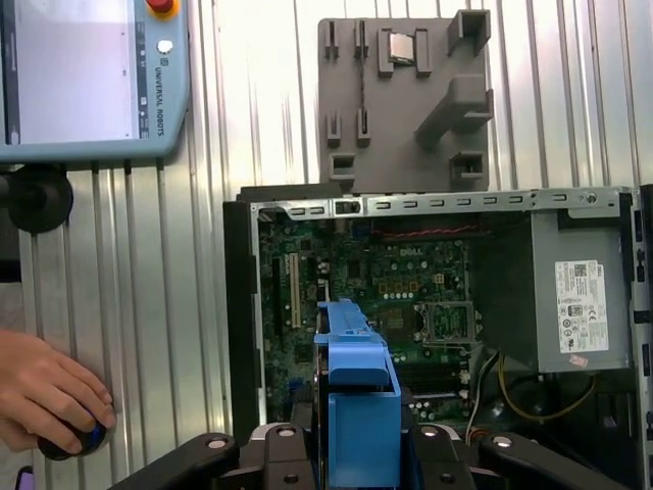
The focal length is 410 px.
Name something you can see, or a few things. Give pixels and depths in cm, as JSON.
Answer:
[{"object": "disk", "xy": [358, 399], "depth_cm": 12.0}, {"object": "grey power supply", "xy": [576, 297], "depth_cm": 34.3}, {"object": "teach pendant", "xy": [92, 82], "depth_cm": 46.7}]

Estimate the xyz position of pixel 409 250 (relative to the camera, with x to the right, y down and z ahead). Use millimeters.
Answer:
(102, 1, 481)

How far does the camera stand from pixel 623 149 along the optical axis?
512 millimetres

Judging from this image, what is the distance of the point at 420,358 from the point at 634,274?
23.1 cm

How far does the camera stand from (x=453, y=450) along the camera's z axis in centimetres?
10.5

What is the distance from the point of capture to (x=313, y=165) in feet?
1.65

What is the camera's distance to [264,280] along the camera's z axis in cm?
47.6

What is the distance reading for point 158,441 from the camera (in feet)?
1.60

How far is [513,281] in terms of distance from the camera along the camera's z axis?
14.94 inches

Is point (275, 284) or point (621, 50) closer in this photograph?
point (275, 284)

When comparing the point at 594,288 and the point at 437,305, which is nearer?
the point at 594,288

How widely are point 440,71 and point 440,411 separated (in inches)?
16.24

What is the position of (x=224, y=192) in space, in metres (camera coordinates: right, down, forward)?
(-0.122, -0.070, 0.500)

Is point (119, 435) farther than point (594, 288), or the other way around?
point (119, 435)

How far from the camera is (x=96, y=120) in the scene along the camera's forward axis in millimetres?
466

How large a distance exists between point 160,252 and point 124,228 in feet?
0.18

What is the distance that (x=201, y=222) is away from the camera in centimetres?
49.8

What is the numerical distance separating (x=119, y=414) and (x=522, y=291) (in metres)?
0.47
